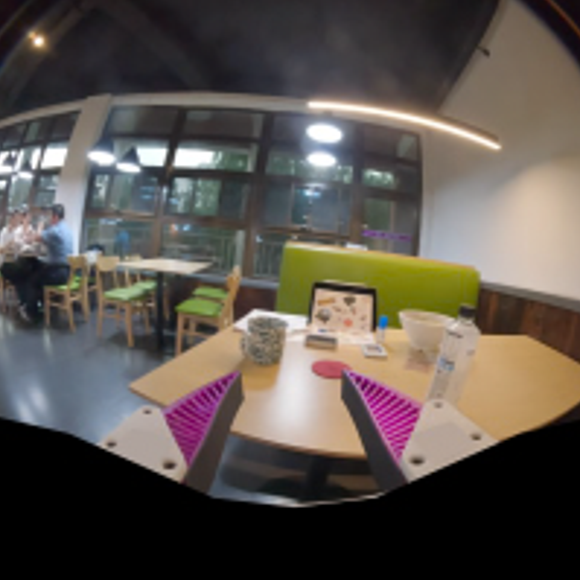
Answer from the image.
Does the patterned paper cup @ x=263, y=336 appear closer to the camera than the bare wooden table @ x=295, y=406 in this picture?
No
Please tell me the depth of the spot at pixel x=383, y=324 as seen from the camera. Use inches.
29.6 inches
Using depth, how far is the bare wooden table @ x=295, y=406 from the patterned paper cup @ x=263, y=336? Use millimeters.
176 millimeters
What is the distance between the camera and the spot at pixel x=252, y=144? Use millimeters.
3037 millimeters
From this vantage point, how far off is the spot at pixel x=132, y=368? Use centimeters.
163.5 centimeters
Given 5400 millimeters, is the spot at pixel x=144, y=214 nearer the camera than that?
Yes
